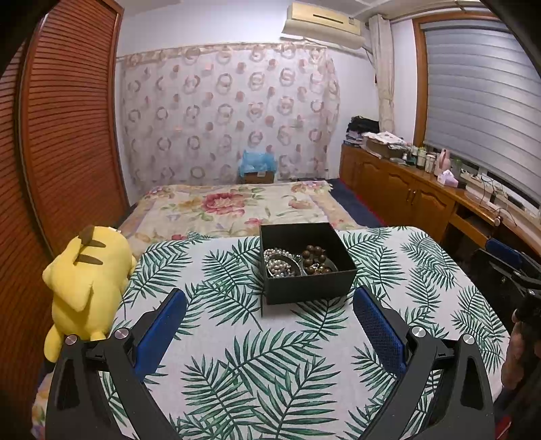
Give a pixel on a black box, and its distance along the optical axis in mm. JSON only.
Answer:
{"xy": [306, 262], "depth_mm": 316}

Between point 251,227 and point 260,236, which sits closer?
point 260,236

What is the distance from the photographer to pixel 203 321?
256 millimetres

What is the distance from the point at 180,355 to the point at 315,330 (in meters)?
0.177

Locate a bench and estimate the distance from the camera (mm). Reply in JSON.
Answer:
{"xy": [237, 355], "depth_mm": 216}

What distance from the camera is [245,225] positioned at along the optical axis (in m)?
1.004

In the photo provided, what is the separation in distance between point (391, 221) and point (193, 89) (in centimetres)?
218.3

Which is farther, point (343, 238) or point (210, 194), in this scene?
point (210, 194)

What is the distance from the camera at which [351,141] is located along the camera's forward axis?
2.043 meters

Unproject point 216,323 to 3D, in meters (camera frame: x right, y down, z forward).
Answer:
(-0.073, 0.126, 0.255)

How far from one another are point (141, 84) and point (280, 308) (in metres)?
2.300

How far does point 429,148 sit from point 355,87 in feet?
3.490

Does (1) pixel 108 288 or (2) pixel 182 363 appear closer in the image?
(2) pixel 182 363

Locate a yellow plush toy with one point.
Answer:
[86,281]

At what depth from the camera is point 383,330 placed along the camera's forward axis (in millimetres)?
73

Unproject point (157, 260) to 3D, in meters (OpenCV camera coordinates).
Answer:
(-0.216, 0.057, 0.354)

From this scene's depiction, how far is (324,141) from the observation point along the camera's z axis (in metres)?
2.088

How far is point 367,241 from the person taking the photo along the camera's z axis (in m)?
0.419

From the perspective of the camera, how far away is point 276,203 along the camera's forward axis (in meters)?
1.241

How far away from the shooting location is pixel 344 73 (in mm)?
1718
